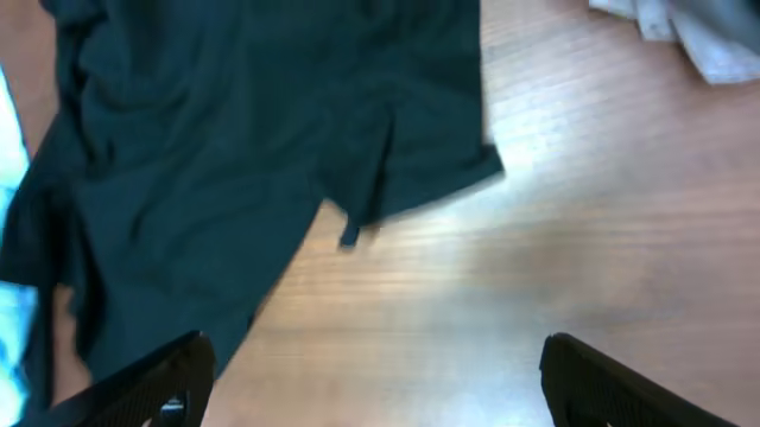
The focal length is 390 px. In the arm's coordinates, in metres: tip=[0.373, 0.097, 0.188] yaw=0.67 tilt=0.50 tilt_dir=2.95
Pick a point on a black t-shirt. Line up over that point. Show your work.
Black t-shirt: pixel (238, 154)
Going straight down, the gripper lands at: (466, 246)
Error right in the picture ≈ -0.194 m
Error up in the picture ≈ 0.069 m
Picture right, in the arm's axes = (cos(yaw), sin(yaw)) = (cos(0.67), sin(0.67)) = (0.784, 0.621)
Picture up, in the arm's axes = (-sin(yaw), cos(yaw)) = (-0.621, 0.784)
Move = error right × picture right + error up × picture up = -0.194 × (0.784, 0.621) + 0.069 × (-0.621, 0.784) = (-0.195, -0.066) m
Goal = tip + move = (0.373, 0.097) + (-0.195, -0.066) = (0.178, 0.031) m
Length of the move = √((-0.195)² + (-0.066)²) = 0.206 m
Lined up already (within 0.02 m)? 0.206 ≥ 0.02, so no
